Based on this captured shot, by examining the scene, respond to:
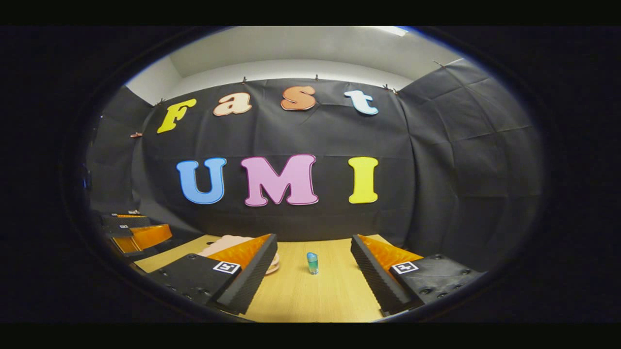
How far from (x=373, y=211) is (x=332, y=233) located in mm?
275

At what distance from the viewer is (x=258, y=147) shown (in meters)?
0.751

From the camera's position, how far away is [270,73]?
1.028m

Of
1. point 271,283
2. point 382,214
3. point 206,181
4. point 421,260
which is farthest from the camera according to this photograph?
point 382,214

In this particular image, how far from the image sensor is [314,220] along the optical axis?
0.776 meters

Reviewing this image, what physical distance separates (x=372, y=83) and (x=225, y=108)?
1329 mm

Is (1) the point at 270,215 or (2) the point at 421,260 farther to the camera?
(1) the point at 270,215

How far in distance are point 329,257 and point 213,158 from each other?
821 millimetres

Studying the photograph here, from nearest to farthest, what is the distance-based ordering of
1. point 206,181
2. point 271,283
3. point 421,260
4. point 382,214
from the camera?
point 421,260, point 271,283, point 206,181, point 382,214

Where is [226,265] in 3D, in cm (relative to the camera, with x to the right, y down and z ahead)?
(-5.1, 6.0, 6.8)

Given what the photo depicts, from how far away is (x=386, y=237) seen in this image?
2.670ft

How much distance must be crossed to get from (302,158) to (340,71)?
1.188 metres

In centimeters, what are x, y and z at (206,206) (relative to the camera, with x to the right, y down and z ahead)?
(-58.1, 18.0, 70.3)

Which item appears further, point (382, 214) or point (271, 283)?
point (382, 214)

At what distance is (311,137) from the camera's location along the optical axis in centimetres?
78.0

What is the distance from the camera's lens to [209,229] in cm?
73.3

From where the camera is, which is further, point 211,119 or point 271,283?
point 211,119

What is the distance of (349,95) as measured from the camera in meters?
0.828

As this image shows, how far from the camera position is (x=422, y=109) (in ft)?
2.432

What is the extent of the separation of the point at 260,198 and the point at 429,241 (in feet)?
3.371

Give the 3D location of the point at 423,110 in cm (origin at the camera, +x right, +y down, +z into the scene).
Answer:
(76.0, -52.0, 73.8)

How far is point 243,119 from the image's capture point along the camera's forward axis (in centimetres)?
74.4

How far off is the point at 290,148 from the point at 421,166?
808 mm
